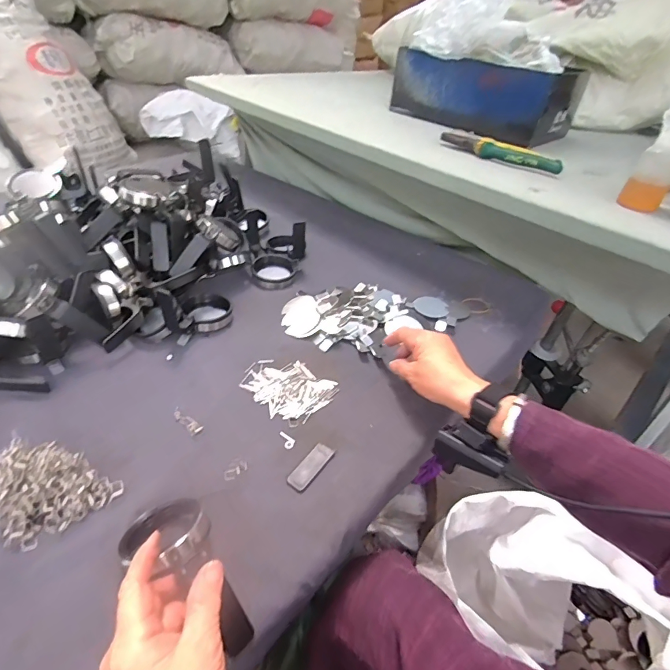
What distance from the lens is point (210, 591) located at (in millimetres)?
291

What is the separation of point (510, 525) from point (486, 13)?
2.722 ft

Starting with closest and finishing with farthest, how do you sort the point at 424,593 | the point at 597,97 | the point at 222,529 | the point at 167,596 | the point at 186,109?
the point at 167,596 → the point at 222,529 → the point at 424,593 → the point at 597,97 → the point at 186,109

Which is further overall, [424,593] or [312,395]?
[312,395]

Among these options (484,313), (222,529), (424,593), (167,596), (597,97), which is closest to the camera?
(167,596)

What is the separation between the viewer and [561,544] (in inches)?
21.28

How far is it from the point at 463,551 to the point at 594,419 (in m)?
0.866

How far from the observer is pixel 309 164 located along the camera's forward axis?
1011 millimetres

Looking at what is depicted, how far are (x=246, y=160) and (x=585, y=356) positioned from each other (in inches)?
37.69

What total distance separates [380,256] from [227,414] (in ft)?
1.454

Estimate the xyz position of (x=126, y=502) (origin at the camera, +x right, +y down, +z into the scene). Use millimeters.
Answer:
(-196, 157, 394)

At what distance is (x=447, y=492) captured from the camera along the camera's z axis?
0.834 m

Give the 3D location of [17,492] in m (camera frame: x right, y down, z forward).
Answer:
(-0.274, 0.136, 0.363)

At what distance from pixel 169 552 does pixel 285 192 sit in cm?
86.5

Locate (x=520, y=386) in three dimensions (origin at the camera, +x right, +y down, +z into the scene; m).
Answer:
(0.483, 0.134, 1.091)

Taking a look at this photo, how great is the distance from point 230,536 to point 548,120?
2.694 feet

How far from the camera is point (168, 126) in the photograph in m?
2.309

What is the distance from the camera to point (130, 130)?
91.96 inches

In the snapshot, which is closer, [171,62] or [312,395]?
[312,395]

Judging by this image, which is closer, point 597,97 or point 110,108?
point 597,97

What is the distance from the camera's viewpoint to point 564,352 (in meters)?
1.059

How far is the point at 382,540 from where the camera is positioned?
85.3 centimetres

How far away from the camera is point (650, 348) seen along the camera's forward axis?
48.23 inches
